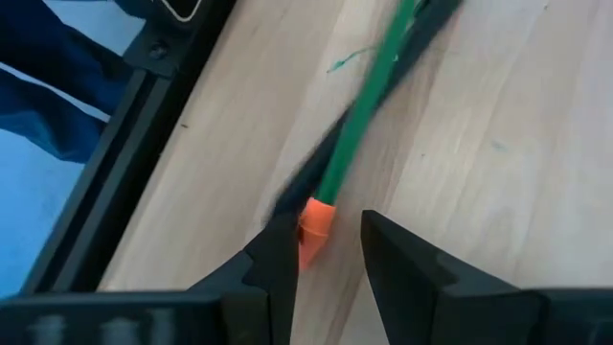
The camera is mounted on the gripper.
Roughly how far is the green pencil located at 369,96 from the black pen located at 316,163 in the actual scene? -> Roughly 3.2 cm.
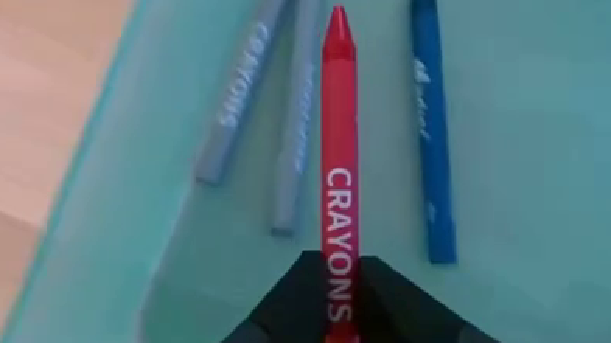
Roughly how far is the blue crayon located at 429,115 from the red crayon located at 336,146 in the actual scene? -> Roughly 6.1 cm.
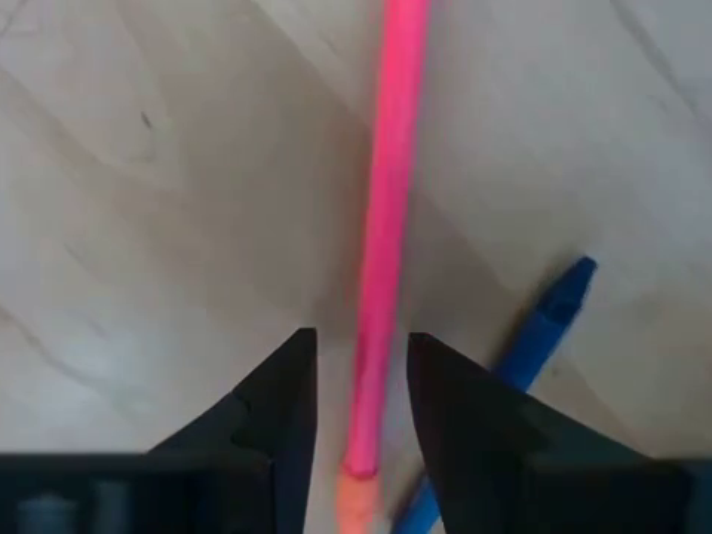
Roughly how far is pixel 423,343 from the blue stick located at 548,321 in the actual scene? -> Roughly 3.0 cm.
